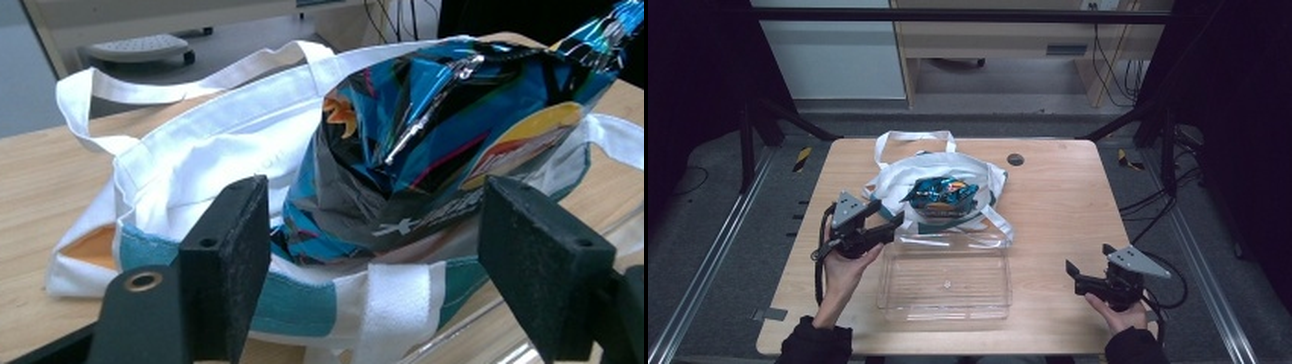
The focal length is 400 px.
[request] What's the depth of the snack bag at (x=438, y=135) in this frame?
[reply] 14.9 centimeters
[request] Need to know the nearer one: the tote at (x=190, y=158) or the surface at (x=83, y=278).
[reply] The surface at (x=83, y=278)
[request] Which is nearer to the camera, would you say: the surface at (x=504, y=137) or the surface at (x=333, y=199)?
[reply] The surface at (x=504, y=137)
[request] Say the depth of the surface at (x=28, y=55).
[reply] 111.8 centimeters
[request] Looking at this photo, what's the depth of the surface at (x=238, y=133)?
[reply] 33.0 centimeters
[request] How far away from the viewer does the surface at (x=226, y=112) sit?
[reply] 32.3 centimeters
